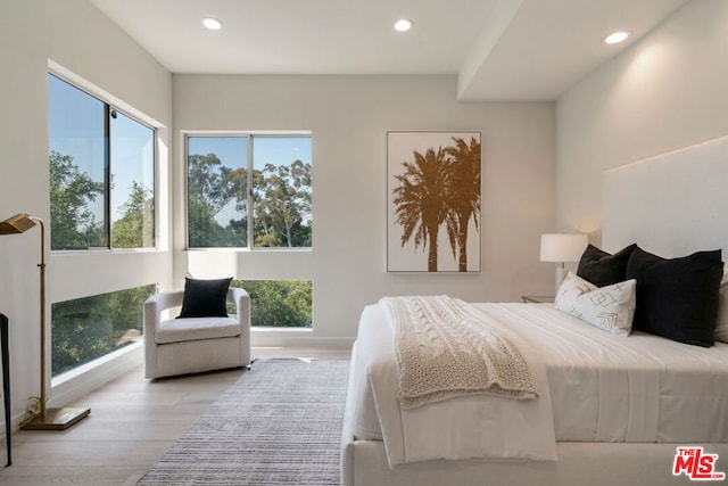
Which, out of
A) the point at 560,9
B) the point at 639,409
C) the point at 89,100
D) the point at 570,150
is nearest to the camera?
the point at 639,409

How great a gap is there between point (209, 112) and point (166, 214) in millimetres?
1194

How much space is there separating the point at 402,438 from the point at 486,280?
9.21ft

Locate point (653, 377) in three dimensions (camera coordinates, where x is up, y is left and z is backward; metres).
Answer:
(-0.53, -1.15, -1.41)

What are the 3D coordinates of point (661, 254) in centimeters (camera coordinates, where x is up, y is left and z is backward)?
(-7, -192, -230)

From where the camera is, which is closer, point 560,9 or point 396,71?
point 560,9

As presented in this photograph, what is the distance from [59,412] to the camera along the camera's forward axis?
7.57 ft

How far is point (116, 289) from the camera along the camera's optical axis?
3.04m

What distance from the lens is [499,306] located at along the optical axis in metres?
2.63

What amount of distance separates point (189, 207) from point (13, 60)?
198cm

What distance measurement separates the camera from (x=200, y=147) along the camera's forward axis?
13.0 feet

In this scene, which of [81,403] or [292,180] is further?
[292,180]

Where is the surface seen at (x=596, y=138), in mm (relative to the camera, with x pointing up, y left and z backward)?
(927, -2060, -3156)

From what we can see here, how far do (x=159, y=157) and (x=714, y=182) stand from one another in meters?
4.54

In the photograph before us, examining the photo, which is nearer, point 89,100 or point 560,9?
point 560,9

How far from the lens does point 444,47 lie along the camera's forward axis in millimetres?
3281

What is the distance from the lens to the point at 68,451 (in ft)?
6.44

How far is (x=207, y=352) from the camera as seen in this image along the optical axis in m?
3.01

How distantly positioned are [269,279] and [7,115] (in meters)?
2.39

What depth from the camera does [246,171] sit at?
156 inches

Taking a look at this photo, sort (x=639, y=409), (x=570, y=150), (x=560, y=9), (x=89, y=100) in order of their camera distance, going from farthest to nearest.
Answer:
(x=570, y=150) → (x=89, y=100) → (x=560, y=9) → (x=639, y=409)

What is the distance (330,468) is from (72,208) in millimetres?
2649

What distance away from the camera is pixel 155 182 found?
12.4ft
